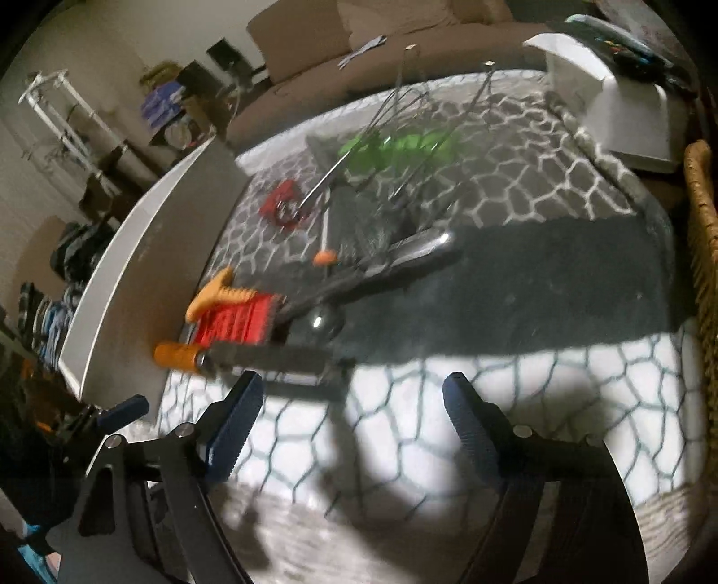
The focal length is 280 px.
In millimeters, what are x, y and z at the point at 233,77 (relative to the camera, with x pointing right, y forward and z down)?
(-821, 1317, -1521)

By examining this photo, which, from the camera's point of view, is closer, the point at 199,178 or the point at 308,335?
the point at 308,335

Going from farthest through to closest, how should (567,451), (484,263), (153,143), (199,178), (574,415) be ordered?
1. (153,143)
2. (199,178)
3. (484,263)
4. (574,415)
5. (567,451)

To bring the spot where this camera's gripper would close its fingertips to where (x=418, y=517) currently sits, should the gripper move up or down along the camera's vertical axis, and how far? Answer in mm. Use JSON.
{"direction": "down", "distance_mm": 76}

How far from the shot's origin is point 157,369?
245 mm

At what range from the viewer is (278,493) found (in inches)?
5.60

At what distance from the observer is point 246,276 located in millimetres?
273

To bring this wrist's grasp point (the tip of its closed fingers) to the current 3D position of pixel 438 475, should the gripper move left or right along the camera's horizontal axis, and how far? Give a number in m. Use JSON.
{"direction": "right", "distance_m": 0.042}

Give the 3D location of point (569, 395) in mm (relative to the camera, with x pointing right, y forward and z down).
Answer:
(111, 103, 50)

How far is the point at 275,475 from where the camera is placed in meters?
0.15

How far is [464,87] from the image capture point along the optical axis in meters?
0.30

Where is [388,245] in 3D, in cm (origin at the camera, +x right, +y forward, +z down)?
(2.3, 17.7, -3.4)

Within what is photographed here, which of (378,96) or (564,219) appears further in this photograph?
(378,96)

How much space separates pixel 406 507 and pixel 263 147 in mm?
618

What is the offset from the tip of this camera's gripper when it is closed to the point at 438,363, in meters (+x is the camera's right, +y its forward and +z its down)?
(0.046, 0.016, 0.000)

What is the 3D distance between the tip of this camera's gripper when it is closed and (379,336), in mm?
47

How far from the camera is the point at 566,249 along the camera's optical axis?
0.14m

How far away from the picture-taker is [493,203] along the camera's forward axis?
0.18m

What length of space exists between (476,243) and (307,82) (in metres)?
1.05

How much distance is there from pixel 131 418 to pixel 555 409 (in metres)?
0.30

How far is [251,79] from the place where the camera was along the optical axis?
3.549 feet

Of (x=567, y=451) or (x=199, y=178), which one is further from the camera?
(x=199, y=178)

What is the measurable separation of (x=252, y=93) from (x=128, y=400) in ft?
5.07

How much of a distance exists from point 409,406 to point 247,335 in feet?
0.45

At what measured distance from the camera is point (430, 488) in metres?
0.11

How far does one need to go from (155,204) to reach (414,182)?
0.55m

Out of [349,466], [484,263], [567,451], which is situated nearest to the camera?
[567,451]
